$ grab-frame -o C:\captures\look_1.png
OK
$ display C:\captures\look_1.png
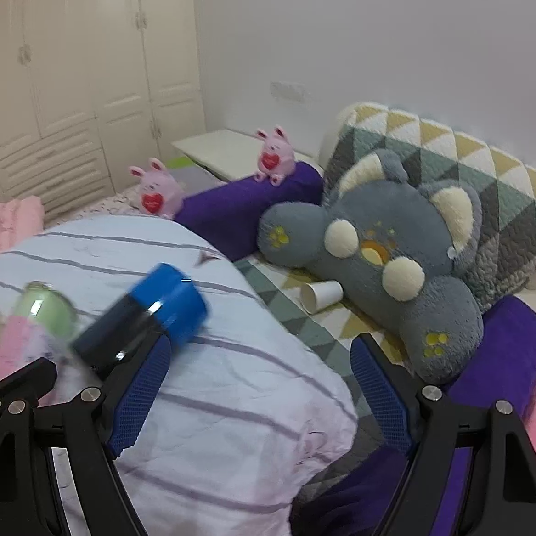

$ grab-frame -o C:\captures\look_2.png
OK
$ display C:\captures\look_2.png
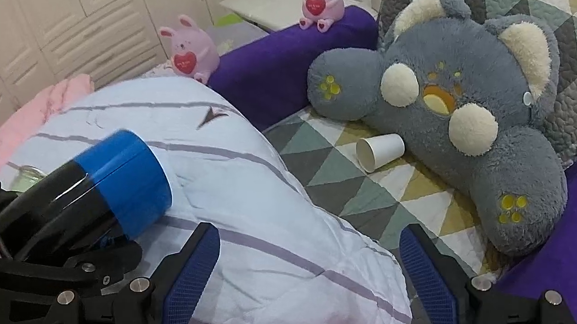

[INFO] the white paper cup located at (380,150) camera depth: 55.7 cm
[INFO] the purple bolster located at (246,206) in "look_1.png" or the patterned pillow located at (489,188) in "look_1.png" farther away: the purple bolster
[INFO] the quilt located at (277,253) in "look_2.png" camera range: 16.0 cm
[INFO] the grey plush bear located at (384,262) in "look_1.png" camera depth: 56.8 cm
